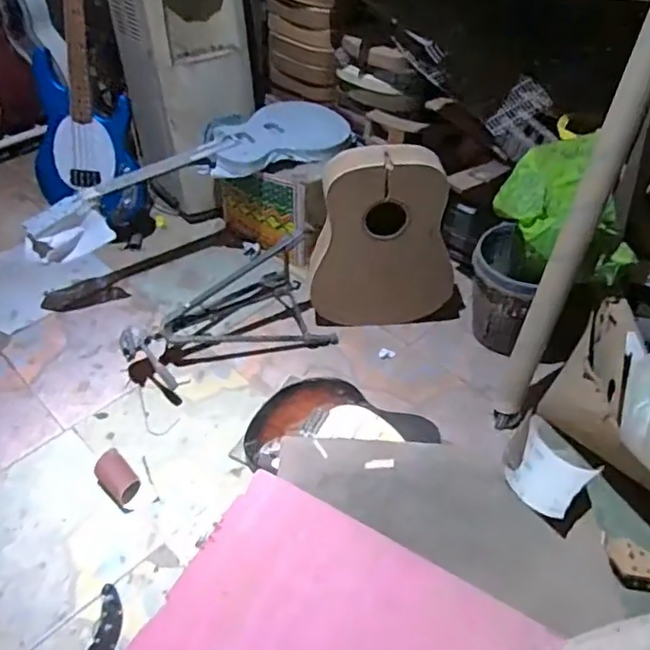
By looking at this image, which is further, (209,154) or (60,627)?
(209,154)

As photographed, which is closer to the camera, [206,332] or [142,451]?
[142,451]

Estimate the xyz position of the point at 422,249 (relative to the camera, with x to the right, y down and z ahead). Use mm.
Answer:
(246, -190, 1449)

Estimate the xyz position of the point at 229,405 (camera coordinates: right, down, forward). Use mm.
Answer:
(-239, 201, 1432)

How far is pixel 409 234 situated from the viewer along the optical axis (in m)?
1.422

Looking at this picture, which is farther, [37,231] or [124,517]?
[37,231]

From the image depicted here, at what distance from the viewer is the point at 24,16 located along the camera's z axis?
1.996 metres

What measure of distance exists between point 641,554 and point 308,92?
1564 mm

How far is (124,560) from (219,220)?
1.149 meters

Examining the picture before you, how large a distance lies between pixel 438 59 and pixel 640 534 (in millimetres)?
1266

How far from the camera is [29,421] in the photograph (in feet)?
4.670

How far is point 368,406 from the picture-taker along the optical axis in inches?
53.97

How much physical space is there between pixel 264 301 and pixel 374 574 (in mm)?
1080

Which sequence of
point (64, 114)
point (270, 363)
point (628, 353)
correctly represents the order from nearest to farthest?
point (628, 353)
point (270, 363)
point (64, 114)

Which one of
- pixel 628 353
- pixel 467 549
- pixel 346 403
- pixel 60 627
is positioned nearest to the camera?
pixel 467 549

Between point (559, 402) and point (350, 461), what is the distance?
675 mm

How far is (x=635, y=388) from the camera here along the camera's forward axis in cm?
119.7

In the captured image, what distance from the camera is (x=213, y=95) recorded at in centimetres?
176.7

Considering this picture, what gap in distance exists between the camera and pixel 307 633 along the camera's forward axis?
709mm

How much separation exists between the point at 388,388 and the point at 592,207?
2.143 ft

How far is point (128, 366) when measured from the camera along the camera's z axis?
1.489 metres

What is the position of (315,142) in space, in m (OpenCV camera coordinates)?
(-0.029, -0.540, 1.696)

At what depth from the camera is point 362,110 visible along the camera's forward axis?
1.728 metres
